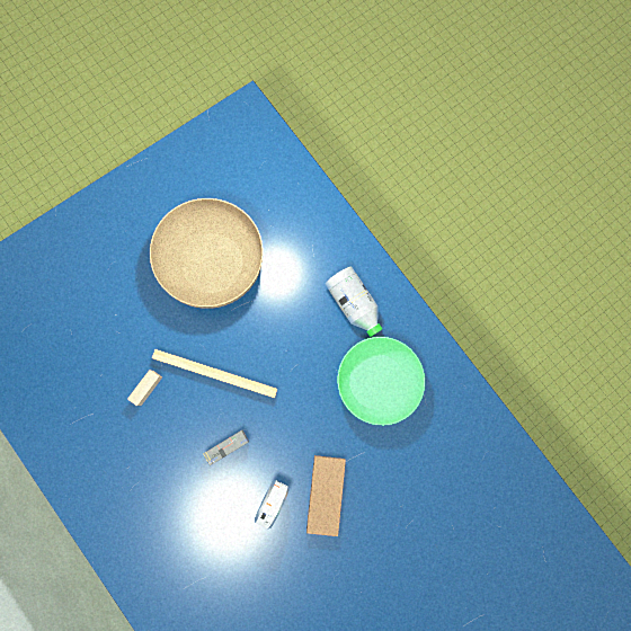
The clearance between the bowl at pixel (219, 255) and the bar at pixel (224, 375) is 106 millimeters.
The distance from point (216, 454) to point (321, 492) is 216 millimeters.
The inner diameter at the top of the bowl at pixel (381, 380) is 169 millimeters.
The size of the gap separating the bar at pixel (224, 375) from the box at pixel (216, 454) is 79 millimeters.
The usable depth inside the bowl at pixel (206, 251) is 85 millimeters.
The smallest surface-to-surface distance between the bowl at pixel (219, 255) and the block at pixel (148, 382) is 146 millimeters.
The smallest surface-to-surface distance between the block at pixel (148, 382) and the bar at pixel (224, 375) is 23 millimeters.
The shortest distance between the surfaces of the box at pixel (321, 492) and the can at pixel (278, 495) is 45 millimeters.
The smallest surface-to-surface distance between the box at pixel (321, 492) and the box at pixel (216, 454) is 133 millimeters.
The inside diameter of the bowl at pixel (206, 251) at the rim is 213 millimeters.
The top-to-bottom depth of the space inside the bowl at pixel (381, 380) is 49 millimeters.
